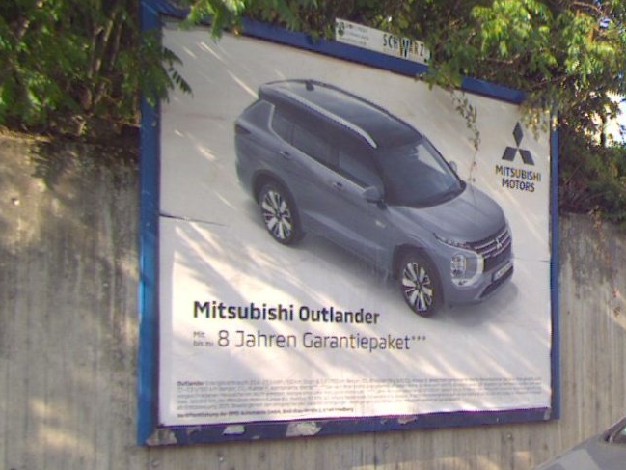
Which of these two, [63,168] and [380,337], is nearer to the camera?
[63,168]

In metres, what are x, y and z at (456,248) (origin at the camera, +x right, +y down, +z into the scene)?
(1.16, 0.09, 7.66)

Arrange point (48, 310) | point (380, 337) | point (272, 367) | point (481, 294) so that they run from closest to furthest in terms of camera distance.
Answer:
point (48, 310) < point (272, 367) < point (380, 337) < point (481, 294)

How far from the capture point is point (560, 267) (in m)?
8.36

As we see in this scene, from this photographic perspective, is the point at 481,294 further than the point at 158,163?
Yes

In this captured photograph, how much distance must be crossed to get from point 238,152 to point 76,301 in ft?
4.65

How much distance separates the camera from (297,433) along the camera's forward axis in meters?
6.80

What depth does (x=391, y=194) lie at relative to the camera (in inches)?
289

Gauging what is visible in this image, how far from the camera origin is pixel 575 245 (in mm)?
8545

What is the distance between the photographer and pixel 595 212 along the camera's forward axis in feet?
28.7

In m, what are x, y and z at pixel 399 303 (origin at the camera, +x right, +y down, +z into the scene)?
(0.67, 0.50, 7.35)

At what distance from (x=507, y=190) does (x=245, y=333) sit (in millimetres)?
2719

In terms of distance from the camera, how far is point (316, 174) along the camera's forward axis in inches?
277

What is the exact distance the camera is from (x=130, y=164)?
6439 millimetres

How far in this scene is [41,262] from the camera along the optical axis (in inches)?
243

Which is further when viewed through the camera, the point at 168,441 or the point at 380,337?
the point at 380,337

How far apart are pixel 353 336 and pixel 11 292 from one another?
2.28 metres

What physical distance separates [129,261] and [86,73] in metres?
1.18

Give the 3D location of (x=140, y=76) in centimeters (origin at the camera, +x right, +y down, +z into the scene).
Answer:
(-99, -90, 616)

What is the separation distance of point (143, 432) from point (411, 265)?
235 centimetres

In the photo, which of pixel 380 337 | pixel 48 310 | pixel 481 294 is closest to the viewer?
pixel 48 310

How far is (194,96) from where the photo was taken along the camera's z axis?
260 inches

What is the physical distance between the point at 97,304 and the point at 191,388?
0.77 metres
